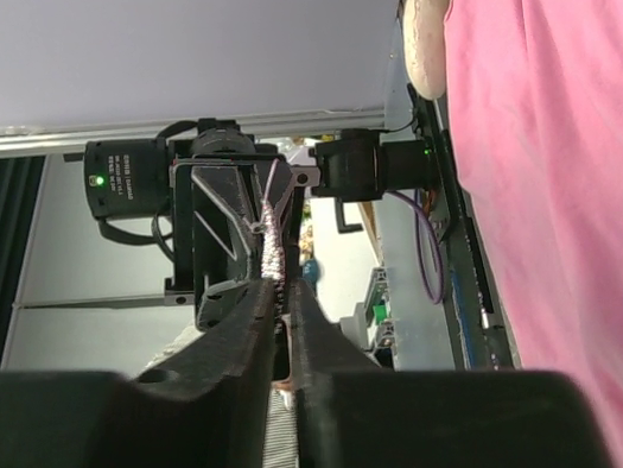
- How do the spot at pixel (533, 212) and the spot at pixel (80, 290) compare, which is closer to the camera?
- the spot at pixel (533, 212)
- In this image, is the spot at pixel (493, 147) over 58 cm away from the camera? Answer yes or no.
- no
- What is the distance between the camera and the spot at pixel (63, 277), in centimeters?
- 285.2 cm
- Tell me if the spot at pixel (37, 44) is farther away than the spot at pixel (18, 149). Answer yes or no.
- no
- I want to know how far the spot at pixel (43, 187) is from the camera. I need it in centimeters.
- 311.1 cm
- What is the true 3D distance from the spot at pixel (43, 187) to the spot at pixel (493, 147), in centimeters?
- 336.4 cm
- Next, the distance between the spot at pixel (37, 44) and the spot at pixel (63, 277). I need it in centimeters.
- 244.3 cm
